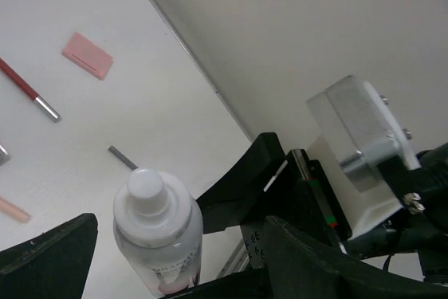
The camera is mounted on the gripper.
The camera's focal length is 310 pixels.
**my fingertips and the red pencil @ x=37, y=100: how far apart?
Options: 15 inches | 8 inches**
15 inches

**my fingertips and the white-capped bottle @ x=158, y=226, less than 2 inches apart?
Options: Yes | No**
Yes

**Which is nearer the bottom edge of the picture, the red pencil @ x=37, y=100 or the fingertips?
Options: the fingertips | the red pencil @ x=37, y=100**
the fingertips

